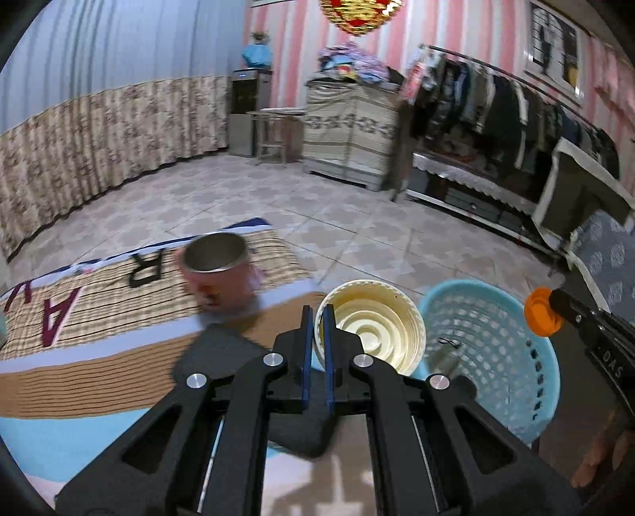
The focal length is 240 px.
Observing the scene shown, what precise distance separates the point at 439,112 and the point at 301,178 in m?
1.26

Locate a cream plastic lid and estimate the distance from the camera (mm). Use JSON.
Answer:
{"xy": [372, 329], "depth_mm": 125}

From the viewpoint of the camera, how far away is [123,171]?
5.496ft

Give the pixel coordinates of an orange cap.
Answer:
(541, 314)

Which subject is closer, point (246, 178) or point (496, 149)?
point (496, 149)

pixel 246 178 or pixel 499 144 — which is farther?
pixel 246 178

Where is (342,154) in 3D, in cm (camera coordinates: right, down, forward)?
(21.0, -81.4, 191.6)

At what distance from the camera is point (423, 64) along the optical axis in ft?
4.14

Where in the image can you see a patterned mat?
[99, 318]

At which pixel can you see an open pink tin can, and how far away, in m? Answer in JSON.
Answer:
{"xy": [218, 273], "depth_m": 0.213}

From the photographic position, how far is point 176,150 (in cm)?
213.5

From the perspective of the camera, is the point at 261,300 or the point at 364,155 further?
the point at 364,155

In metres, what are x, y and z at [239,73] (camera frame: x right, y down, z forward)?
(-0.851, -1.947, 2.051)

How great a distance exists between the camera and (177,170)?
2094 millimetres

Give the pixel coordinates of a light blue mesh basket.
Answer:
(499, 357)

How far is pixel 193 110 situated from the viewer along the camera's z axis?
6.752 feet

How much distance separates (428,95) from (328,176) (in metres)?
1.14

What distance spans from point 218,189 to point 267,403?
1.88 metres

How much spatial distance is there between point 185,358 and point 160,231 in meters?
1.30

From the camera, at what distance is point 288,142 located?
7.744 ft

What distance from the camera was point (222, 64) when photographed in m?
2.01

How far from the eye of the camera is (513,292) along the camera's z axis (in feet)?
3.54
